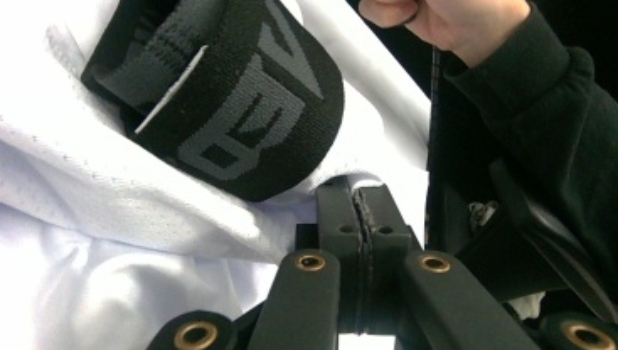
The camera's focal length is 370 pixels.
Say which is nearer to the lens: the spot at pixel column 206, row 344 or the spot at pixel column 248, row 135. spot at pixel column 206, row 344
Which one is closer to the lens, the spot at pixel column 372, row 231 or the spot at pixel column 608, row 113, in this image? spot at pixel column 372, row 231
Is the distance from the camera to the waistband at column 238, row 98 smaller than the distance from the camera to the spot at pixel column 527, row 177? Yes
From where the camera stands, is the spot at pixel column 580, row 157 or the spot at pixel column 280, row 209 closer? spot at pixel column 280, row 209
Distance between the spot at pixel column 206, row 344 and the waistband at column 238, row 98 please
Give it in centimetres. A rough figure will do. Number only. 6
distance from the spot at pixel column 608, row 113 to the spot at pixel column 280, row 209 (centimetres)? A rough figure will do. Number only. 29
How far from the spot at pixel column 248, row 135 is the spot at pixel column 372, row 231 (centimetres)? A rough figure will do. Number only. 5
